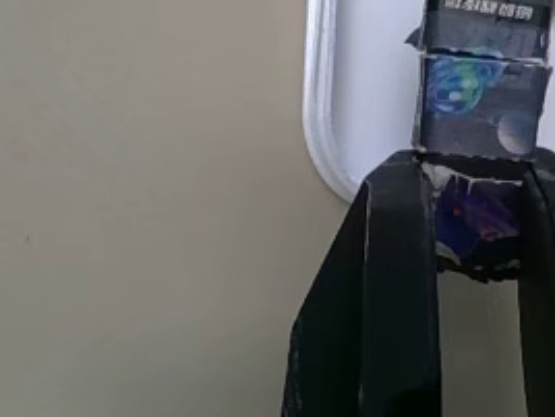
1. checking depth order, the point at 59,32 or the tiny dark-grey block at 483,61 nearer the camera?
The tiny dark-grey block at 483,61
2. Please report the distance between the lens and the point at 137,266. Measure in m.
About 0.171 m
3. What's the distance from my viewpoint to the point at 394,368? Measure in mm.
About 81 mm
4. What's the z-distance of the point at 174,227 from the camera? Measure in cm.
About 17.0 cm
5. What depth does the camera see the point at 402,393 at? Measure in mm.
About 79 mm
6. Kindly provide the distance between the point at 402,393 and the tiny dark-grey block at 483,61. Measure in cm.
About 4.9 cm
